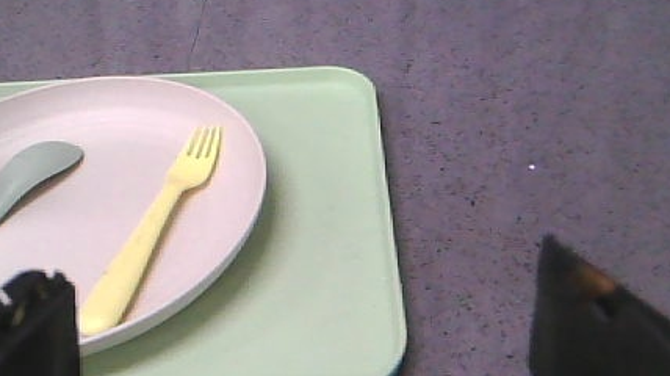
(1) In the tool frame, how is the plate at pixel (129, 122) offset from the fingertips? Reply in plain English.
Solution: Using the gripper's own axes, the move from the fingertips to the plate at pixel (129, 122) is 108 millimetres left, 118 millimetres down and 379 millimetres forward.
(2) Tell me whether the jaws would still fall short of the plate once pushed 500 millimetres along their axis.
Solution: No.
